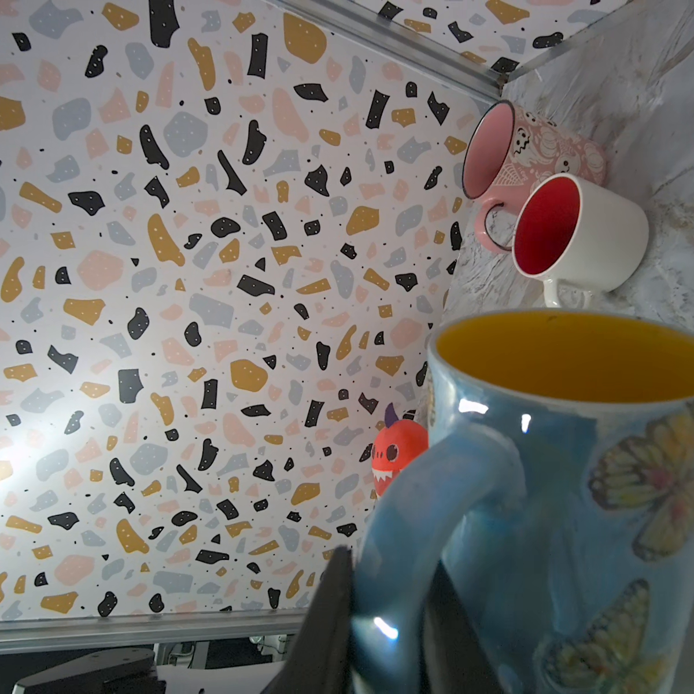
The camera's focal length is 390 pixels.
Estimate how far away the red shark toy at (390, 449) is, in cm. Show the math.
Physical span ≈ 9.8 cm
Opposite edges: (373, 474), (412, 420)
Apparent span = √((412 - 373)² + (474 - 420)²) = 67 px
Depth = focal length · physical span / apparent span = 390 · 9.8 / 67 = 57.0 cm
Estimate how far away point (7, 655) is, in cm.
68.4
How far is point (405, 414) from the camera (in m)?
0.789
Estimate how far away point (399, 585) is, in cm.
6.7
